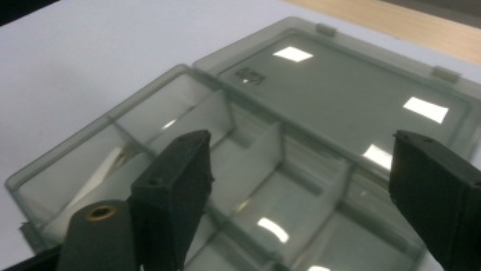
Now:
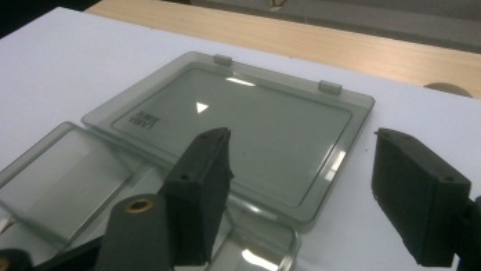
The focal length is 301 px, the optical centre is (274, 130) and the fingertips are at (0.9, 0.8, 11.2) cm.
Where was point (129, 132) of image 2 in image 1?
[236, 85]
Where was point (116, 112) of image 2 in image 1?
[222, 64]
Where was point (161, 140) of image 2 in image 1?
[269, 98]
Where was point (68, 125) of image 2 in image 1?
[183, 67]
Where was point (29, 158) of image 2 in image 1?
[149, 91]
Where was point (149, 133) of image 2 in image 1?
[257, 89]
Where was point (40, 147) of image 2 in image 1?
[158, 83]
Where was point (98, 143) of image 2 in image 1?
[210, 90]
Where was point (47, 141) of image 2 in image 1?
[164, 79]
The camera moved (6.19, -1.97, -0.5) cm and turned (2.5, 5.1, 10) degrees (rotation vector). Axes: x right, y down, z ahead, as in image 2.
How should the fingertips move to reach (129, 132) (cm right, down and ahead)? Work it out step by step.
In image 1: (236, 85)
Lens distortion: small
With the camera's turn undone = (236, 85) rotated by (-2.5, -5.1, -10) degrees = (203, 107)
Parallax in x = 203 − 129 = 74 px
Pixels from centre = 203 − 274 = -71 px
Depth = (focal length × move right − pixels from centre × move ahead) / parallax = (301 × 6.19 − (-71) × (-0.5)) / 74 = (1863.19 − 35.5) / 74 = 1827.69 / 74 = 24.7 cm
Right of the camera = (x − centre x) × depth / focal length = (129 − 274) × 24.7 / 301 = -11.9 cm
Down from the camera = (y − centre y) × depth / focal length = (132 − 130) × 24.7 / 301 = 0.2 cm
Offset = (right, down, depth) − fingertips = (-11.9, 0.2, 24.7) − (0.9, 0.8, 11.2) = (-12.8, -0.6, 13.5) cm
Between the fingers? no
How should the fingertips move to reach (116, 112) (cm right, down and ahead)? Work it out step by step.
In image 1: (222, 64)
Lens distortion: small
With the camera's turn undone = (222, 64) rotated by (-2.5, -5.1, -10) degrees = (185, 89)
Parallax in x = 185 − 116 = 69 px
Pixels from centre = 185 − 274 = -89 px
Depth = (focal length × move right − pixels from centre × move ahead) / parallax = (301 × 6.19 − (-89) × (-0.5)) / 69 = (1863.19 − 44.5) / 69 = 1818.69 / 69 = 26.4 cm
Right of the camera = (x − centre x) × depth / focal length = (116 − 274) × 26.4 / 301 = -13.9 cm
Down from the camera = (y − centre y) × depth / focal length = (112 − 130) × 26.4 / 301 = -1.6 cm
Offset = (right, down, depth) − fingertips = (-13.9, -1.6, 26.4) − (0.9, 0.8, 11.2) = (-14.8, -2.4, 15.2) cm
Between the fingers? no
